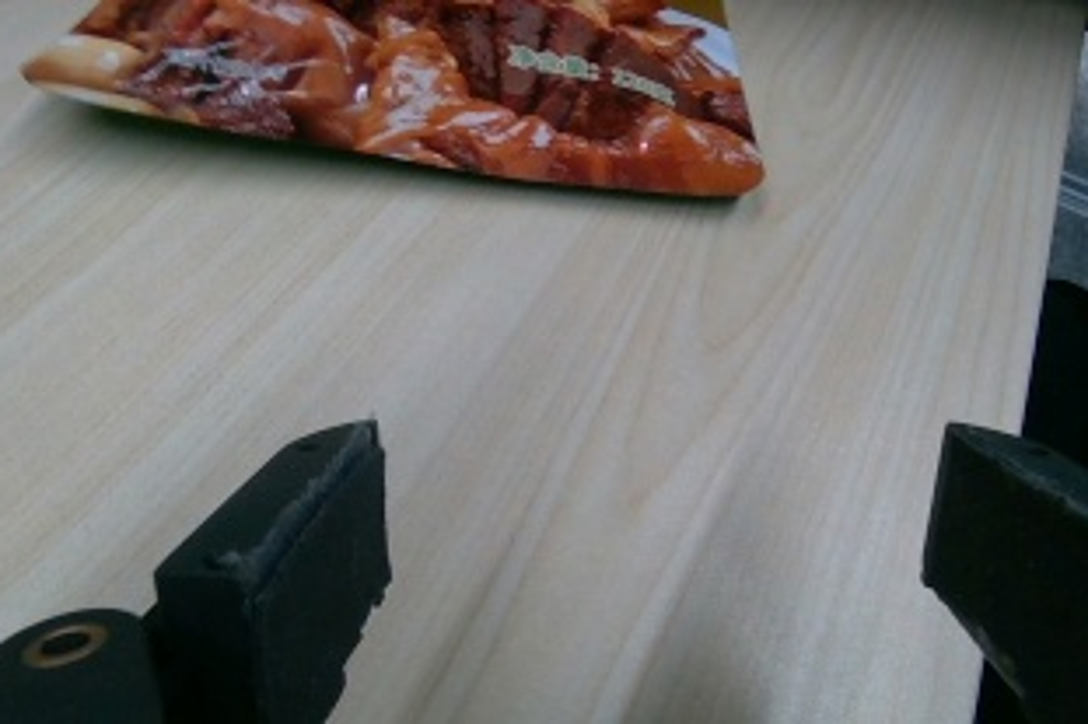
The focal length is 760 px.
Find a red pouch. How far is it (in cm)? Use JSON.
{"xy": [428, 89], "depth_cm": 17.6}
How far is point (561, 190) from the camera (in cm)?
18.1
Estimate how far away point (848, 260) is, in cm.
18.3
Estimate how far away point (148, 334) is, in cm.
14.6
